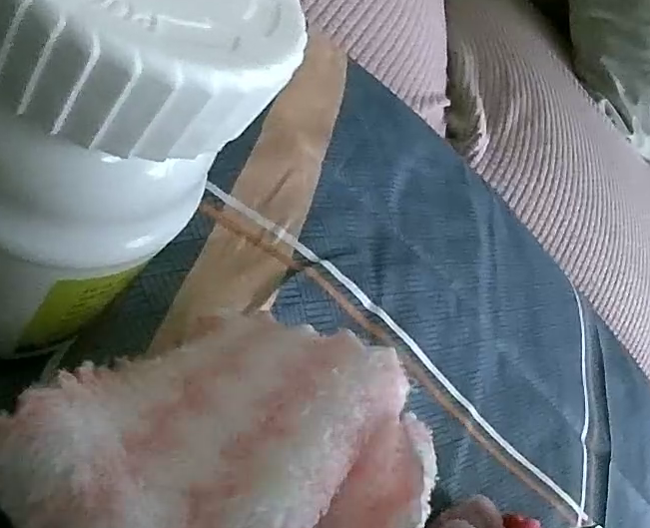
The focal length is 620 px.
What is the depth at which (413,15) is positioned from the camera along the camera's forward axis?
1.397 ft

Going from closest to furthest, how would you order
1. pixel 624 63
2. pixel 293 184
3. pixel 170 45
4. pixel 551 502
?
pixel 170 45 → pixel 293 184 → pixel 551 502 → pixel 624 63

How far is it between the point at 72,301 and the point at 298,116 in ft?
0.475

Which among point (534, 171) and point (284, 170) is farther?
point (534, 171)

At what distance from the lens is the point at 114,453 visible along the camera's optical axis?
0.083 meters

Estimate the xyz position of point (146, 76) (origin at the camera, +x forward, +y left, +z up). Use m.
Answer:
(0.065, 0.019, 0.022)

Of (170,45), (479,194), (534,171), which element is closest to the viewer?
(170,45)

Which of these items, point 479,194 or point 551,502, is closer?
point 551,502

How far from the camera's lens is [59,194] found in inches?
3.14

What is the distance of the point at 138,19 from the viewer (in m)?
0.066

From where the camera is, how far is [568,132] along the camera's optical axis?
0.499 metres

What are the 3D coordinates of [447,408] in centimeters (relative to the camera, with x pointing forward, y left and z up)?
(21.3, -4.5, -5.0)

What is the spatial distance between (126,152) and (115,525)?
5.1 cm

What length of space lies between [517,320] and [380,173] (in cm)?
9.5

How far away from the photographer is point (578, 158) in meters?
0.483

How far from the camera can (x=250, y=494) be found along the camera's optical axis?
8.8 centimetres

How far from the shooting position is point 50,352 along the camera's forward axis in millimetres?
129

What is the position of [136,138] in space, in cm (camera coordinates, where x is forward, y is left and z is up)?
(7.3, 2.3, 1.6)

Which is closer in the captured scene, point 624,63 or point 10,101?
point 10,101

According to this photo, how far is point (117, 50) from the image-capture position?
6.2 cm

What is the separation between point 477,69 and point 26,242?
0.484 m

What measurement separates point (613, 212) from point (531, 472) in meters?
0.327

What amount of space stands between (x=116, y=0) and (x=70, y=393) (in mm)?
57
